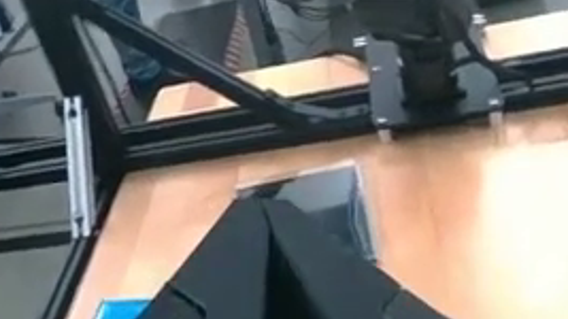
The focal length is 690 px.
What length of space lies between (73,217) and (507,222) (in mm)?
425

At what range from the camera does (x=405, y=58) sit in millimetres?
711

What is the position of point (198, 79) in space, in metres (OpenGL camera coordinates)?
(-0.090, 0.084, -0.713)

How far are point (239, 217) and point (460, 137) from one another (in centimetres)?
62.7

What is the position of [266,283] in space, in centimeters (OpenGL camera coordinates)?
(-0.2, -1.4, -7.9)

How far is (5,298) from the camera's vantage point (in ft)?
6.53

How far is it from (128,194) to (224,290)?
0.70 m

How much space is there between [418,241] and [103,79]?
384mm

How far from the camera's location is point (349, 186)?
66.9 centimetres

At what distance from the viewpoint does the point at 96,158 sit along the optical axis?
2.520 feet

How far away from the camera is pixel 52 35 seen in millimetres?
689

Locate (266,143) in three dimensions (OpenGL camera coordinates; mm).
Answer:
(-21, 18, -757)

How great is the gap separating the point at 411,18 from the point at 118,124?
1.141 feet

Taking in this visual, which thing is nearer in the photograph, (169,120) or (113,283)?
(113,283)

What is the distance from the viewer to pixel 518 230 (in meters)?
0.58

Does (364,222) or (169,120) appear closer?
(364,222)

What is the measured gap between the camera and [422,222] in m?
0.61

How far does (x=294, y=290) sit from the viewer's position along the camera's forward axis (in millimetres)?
85

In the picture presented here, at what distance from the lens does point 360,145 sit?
72.5 centimetres

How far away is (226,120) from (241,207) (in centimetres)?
69.9

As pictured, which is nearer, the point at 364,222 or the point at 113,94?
the point at 364,222
